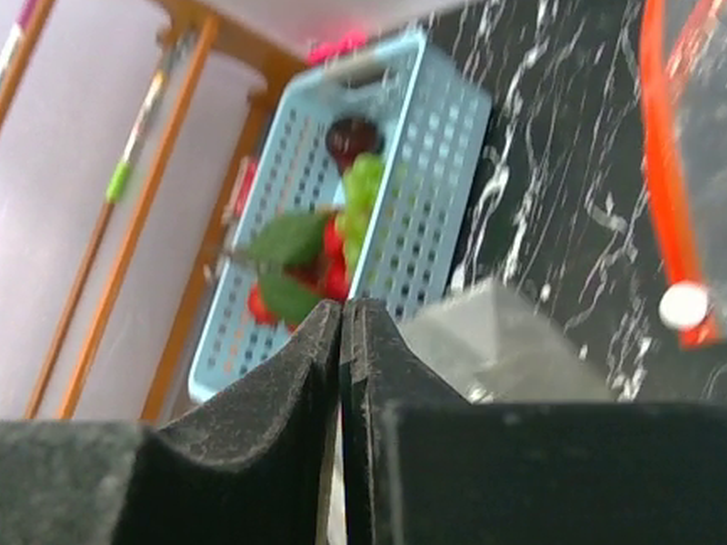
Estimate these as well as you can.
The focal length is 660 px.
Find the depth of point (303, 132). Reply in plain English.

Point (303, 132) sits about 62cm away.

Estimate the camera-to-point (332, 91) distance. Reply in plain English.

The camera is 58cm from point (332, 91).

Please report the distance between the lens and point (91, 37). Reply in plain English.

Point (91, 37) sits about 72cm away.

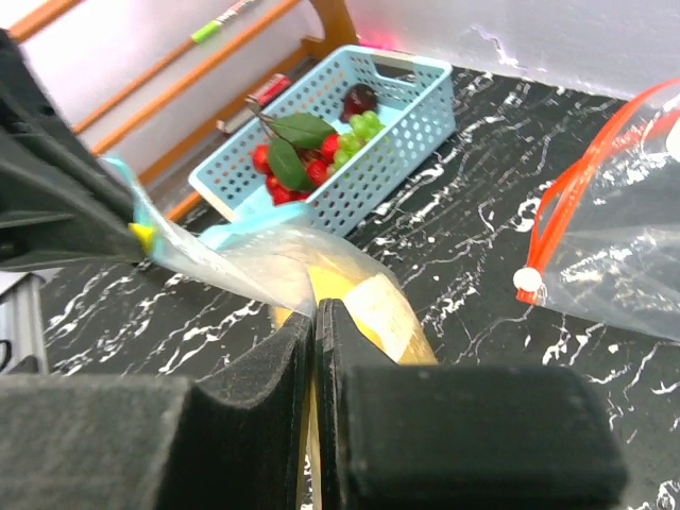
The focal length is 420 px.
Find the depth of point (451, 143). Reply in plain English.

Point (451, 143) sits about 51cm away.

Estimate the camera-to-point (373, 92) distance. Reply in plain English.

The camera is 59cm from point (373, 92).

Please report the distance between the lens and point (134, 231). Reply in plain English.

Point (134, 231) sits about 18cm away.

